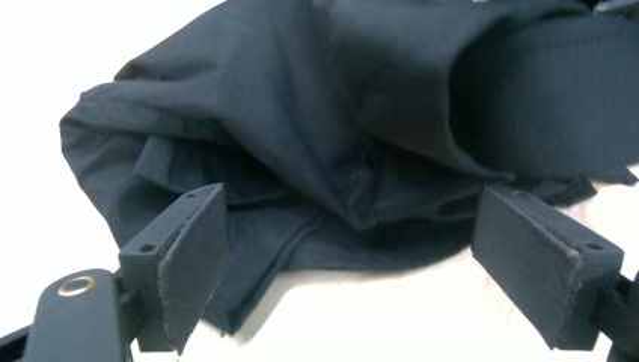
<question>How far into the scene is point (314, 239), counting from the camera?
a: 14 cm b: 7 cm</question>
<answer>a</answer>
<question>How far into the scene is point (265, 198), counting from the camera?
a: 15 cm b: 32 cm c: 150 cm d: 70 cm</question>
<answer>a</answer>
<question>How far into the scene is point (377, 252), counting from the camera?
a: 7 cm b: 10 cm c: 14 cm d: 5 cm</question>
<answer>c</answer>
<question>How far into the scene is point (409, 260), counting from the camera?
a: 14 cm b: 24 cm</question>
<answer>a</answer>
<question>How far into the scene is point (92, 266), counting from the camera?
a: 6 cm b: 30 cm c: 14 cm d: 3 cm</question>
<answer>c</answer>
